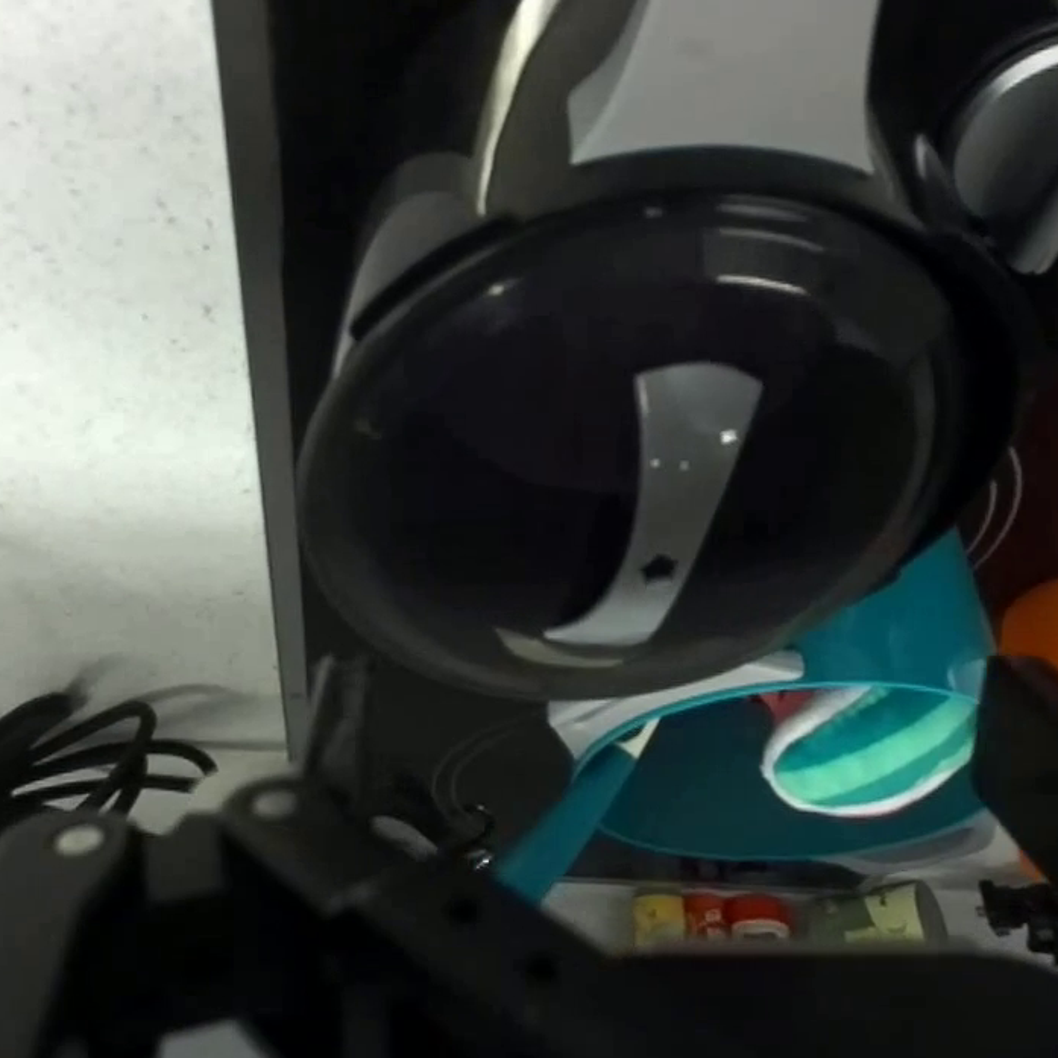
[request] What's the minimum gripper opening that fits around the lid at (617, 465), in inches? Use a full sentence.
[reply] The lid at (617, 465) measures 3.8 in across.
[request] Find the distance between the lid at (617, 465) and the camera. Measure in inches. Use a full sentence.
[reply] The lid at (617, 465) sits 6.6 in from the camera.
